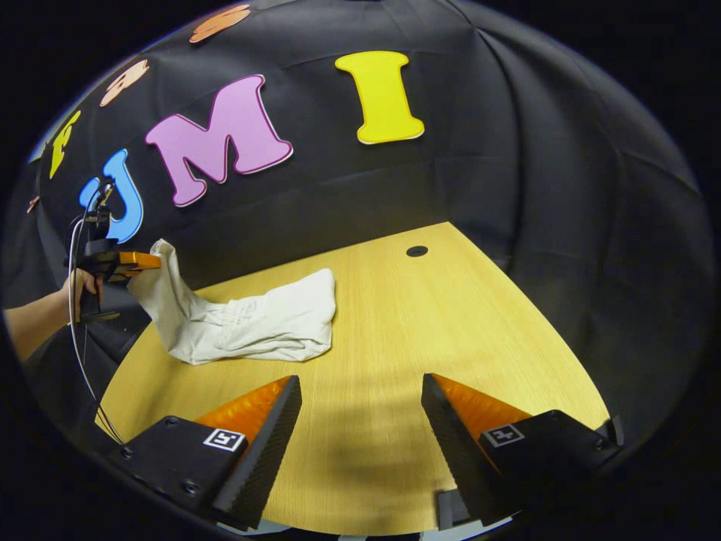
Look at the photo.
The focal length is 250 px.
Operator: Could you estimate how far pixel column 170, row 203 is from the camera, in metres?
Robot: 0.506 m
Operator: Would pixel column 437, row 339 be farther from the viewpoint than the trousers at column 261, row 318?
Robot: no
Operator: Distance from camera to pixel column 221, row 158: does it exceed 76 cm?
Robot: no
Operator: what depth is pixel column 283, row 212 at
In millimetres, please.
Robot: 609 mm
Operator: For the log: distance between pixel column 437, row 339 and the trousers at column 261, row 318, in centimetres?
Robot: 35.7 cm
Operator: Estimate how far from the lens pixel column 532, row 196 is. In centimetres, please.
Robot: 52.3 cm
